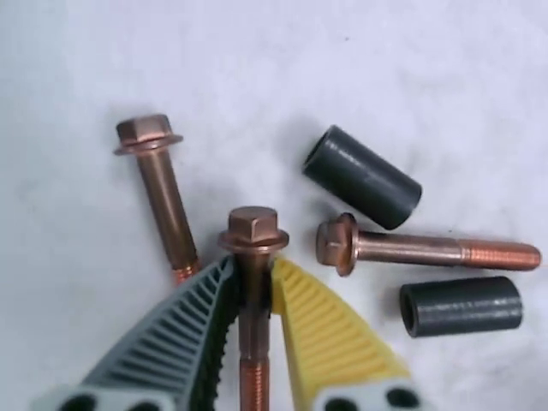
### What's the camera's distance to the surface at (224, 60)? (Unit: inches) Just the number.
4.4

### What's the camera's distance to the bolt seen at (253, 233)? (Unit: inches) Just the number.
4.2

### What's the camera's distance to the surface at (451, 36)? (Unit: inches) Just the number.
4.3

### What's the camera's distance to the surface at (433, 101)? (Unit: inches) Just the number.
4.5

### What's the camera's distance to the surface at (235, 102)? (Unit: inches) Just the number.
4.4

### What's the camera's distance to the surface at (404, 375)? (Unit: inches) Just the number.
3.2

